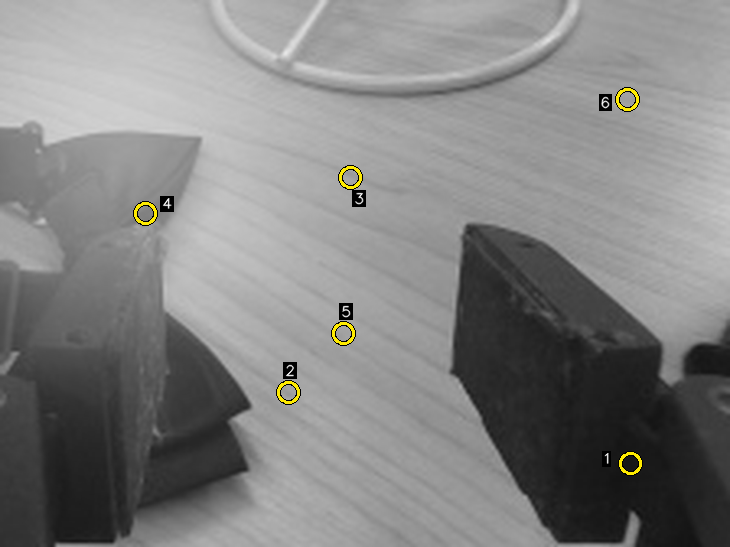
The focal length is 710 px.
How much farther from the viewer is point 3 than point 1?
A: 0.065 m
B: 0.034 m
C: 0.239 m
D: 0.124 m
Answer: D
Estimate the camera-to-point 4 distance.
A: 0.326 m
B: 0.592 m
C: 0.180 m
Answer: C
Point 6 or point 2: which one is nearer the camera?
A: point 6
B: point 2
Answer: B
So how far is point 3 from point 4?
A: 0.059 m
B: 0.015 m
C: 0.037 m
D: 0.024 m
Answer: A
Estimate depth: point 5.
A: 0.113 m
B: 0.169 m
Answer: B
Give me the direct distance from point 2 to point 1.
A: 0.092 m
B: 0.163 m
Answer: A
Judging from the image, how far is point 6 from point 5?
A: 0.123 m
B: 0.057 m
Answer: A
